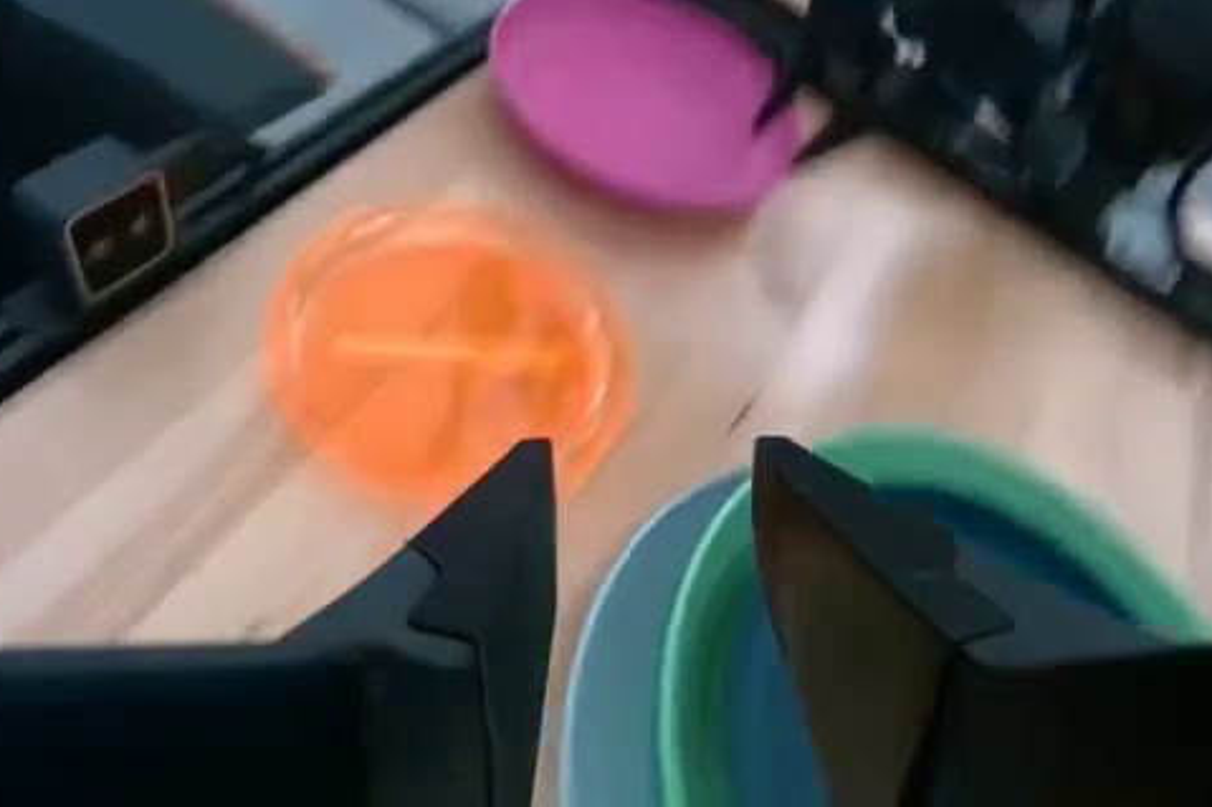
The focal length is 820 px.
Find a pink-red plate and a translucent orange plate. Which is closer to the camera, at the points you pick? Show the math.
Pink-red plate: pixel (633, 82), depth ≈ 51.0 cm
Translucent orange plate: pixel (444, 335), depth ≈ 36.0 cm
Compare the depths: 36.0 < 51.0
Closer: translucent orange plate
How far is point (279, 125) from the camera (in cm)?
40.3
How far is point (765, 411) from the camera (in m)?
0.395
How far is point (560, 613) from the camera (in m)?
0.305
